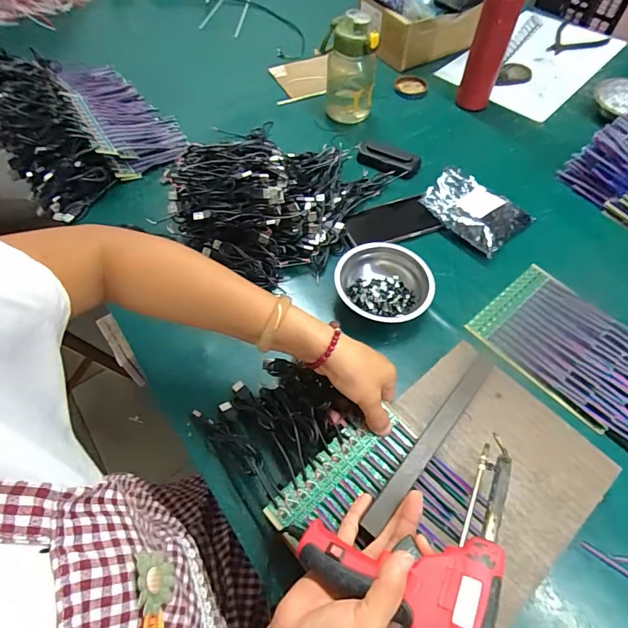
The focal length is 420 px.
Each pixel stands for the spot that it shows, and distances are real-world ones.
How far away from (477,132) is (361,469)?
0.674m

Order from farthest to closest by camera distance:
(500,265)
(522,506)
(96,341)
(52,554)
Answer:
1. (96,341)
2. (500,265)
3. (522,506)
4. (52,554)

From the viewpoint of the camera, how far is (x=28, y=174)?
61.3cm

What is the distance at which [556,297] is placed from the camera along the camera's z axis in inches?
23.05

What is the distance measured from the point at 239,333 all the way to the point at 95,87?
0.652 meters

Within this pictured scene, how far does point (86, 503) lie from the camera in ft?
0.868

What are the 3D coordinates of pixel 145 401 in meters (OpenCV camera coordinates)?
(-0.480, 0.250, 1.199)

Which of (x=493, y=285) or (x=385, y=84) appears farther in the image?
(x=385, y=84)

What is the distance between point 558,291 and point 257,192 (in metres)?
0.442

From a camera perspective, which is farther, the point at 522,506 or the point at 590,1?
the point at 590,1

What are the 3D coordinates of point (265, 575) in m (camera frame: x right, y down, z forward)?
(-0.046, 0.247, 0.398)

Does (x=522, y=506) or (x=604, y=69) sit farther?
(x=604, y=69)

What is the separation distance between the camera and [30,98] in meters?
0.642

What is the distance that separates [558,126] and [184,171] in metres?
0.704

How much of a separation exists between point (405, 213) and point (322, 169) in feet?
0.509

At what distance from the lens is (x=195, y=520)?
0.497 metres

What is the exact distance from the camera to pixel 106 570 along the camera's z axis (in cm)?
24.5

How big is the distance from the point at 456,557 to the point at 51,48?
4.085 ft

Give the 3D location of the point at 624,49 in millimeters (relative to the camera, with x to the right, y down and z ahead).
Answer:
(658, -560, 880)

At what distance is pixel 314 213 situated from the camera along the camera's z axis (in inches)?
24.30

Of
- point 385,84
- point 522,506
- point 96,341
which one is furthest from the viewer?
point 96,341

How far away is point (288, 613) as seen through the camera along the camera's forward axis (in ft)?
1.056

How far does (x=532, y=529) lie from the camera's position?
1.296 feet
